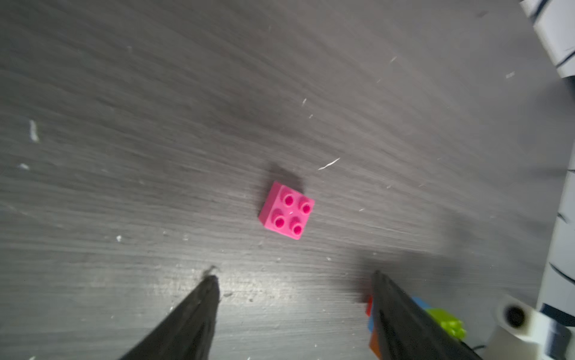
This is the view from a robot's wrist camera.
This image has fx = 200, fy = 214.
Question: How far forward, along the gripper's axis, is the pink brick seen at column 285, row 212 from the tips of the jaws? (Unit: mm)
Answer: 59 mm

